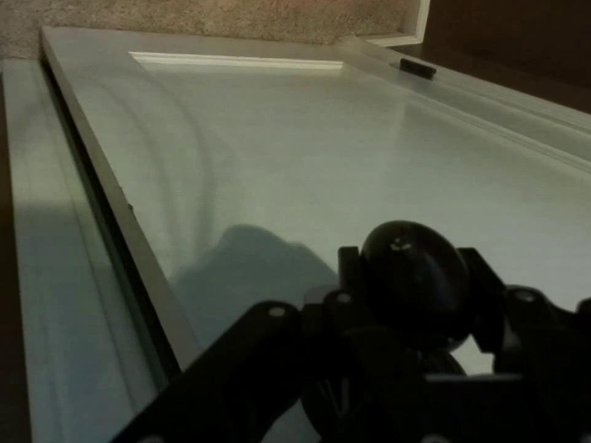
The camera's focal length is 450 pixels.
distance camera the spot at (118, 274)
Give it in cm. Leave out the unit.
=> 34.6
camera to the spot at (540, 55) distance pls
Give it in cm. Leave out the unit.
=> 85.6
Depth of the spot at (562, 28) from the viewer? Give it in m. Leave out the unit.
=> 0.806
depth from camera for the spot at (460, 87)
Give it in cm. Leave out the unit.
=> 78.2
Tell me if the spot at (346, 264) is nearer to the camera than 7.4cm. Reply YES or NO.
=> NO.
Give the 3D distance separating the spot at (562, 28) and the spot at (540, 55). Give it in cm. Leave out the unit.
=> 6.1
